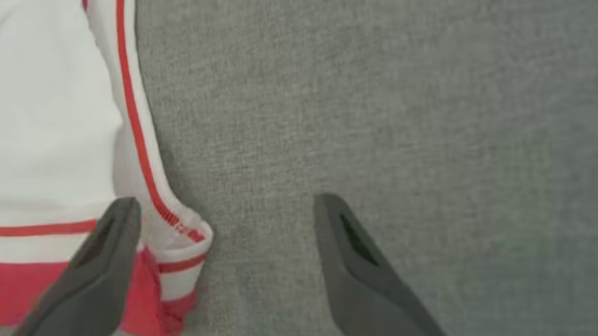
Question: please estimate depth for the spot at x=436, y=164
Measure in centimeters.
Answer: 13.2 cm

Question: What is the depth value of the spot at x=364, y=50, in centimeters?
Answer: 13.7 cm

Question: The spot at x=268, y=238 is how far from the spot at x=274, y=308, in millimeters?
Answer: 22 mm

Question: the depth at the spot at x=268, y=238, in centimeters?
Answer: 13.9 cm

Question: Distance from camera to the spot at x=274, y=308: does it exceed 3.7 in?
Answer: yes

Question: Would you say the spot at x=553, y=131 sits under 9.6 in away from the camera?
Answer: yes

